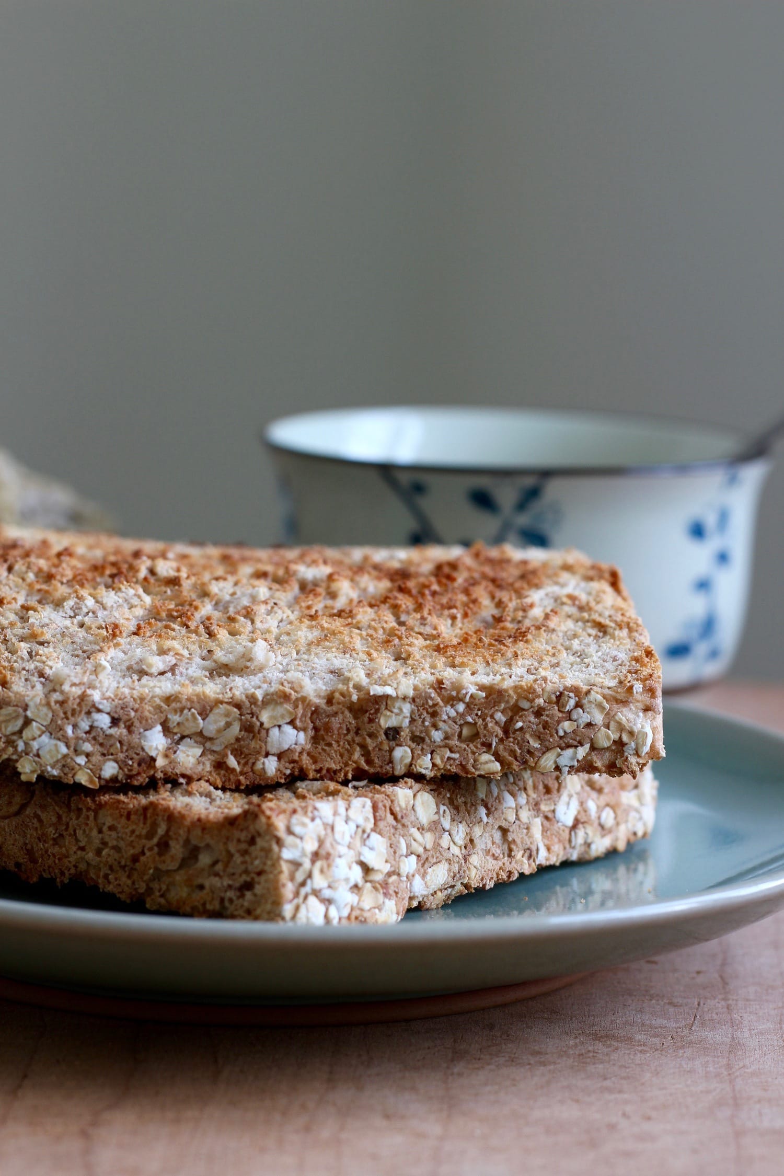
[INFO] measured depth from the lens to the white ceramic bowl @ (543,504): 18.0 in
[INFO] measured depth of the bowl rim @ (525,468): 17.7 in
